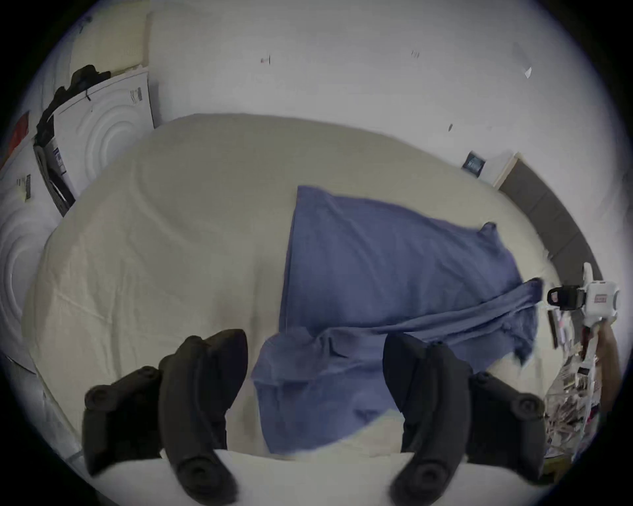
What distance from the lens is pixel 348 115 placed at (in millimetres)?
730

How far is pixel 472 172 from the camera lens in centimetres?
86.7

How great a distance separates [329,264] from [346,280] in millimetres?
29

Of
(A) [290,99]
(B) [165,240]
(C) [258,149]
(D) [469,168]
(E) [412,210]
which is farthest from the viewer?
(D) [469,168]

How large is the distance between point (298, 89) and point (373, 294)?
0.914 metres

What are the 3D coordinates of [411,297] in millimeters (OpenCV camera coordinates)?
(130, 60, 232)

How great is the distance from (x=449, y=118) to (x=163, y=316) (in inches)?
50.49

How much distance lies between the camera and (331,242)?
256 millimetres

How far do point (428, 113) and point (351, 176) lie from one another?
0.779m

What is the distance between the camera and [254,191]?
11.73 inches

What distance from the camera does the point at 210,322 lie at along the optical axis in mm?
169

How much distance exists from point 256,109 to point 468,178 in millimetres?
1164

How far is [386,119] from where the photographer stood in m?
0.726

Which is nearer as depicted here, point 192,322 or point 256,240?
point 192,322

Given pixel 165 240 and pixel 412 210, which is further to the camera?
pixel 412 210

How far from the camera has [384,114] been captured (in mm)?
705

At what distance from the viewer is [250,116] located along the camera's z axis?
2.082 ft

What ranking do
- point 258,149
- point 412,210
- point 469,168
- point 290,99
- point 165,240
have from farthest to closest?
point 469,168, point 290,99, point 258,149, point 412,210, point 165,240

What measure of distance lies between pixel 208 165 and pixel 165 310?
0.312m

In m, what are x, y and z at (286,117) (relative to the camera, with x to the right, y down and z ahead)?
(-0.134, -0.607, 0.681)

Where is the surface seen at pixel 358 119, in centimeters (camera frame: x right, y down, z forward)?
(20.3, -65.5, 74.2)

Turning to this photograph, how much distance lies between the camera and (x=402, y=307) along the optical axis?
22.2 centimetres

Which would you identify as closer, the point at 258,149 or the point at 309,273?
the point at 309,273
